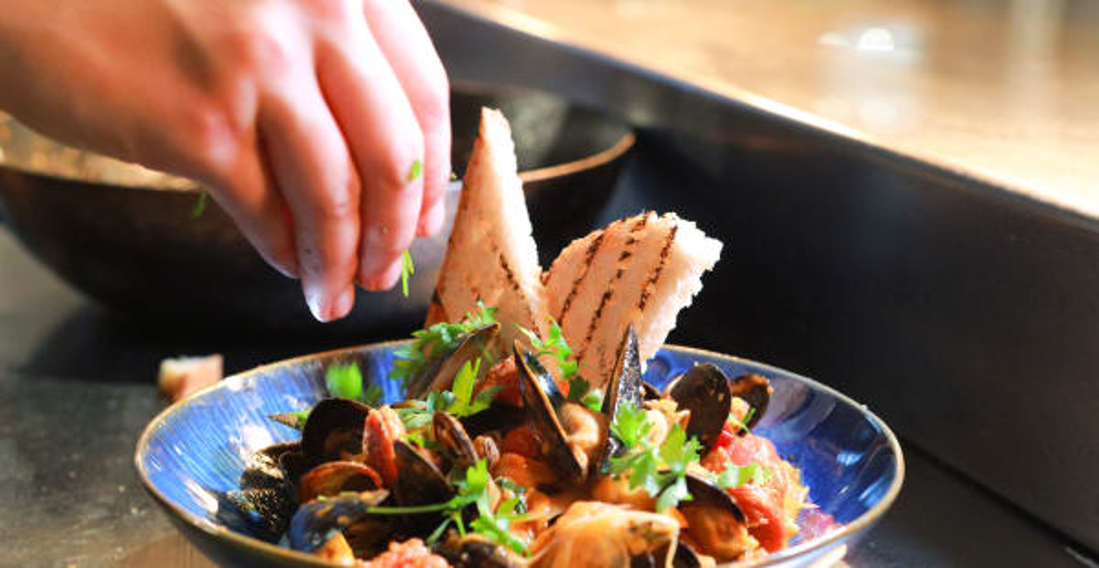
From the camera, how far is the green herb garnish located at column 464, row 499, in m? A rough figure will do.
0.57 m
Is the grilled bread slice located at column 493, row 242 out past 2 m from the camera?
no
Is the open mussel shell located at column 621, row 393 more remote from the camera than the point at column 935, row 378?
no
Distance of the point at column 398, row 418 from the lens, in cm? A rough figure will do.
61 cm
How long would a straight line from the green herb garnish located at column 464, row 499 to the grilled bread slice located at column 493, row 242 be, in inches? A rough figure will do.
6 in
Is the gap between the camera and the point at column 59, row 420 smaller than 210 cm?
yes
